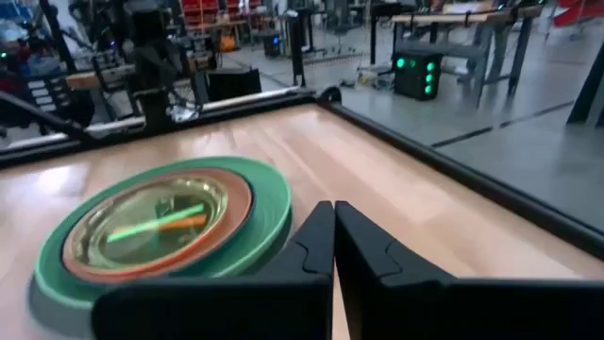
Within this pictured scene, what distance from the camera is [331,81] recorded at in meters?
4.31

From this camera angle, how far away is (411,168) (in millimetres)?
441

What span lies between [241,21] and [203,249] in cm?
518.3

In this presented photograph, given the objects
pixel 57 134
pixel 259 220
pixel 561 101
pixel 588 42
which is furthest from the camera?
pixel 588 42

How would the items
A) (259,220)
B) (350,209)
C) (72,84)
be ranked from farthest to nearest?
(72,84) → (259,220) → (350,209)

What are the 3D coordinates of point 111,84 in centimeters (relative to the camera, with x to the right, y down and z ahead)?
(-28.8, -13.2, 46.2)

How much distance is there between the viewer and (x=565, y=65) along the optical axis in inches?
173.70

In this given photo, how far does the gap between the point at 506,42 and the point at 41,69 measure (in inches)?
171.41

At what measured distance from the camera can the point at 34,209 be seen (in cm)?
43.9

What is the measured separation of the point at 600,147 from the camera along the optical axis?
2.38 metres

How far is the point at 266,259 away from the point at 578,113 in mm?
3690

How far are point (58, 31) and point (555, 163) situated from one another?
346.6cm

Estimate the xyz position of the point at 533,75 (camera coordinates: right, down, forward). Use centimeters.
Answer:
(328.2, -135.8, 428.0)

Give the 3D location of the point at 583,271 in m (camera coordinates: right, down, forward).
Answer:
(0.239, 0.085, 0.257)

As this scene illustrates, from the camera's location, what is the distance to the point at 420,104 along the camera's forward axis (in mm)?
3721

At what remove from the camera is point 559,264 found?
26.6 cm

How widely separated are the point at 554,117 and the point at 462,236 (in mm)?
3598

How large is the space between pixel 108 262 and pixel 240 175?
0.16 metres

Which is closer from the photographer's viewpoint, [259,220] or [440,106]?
[259,220]

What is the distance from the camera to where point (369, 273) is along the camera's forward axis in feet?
0.22

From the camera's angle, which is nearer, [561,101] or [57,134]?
[57,134]

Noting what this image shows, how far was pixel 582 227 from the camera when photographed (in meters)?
0.29

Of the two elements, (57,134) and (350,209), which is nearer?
(350,209)
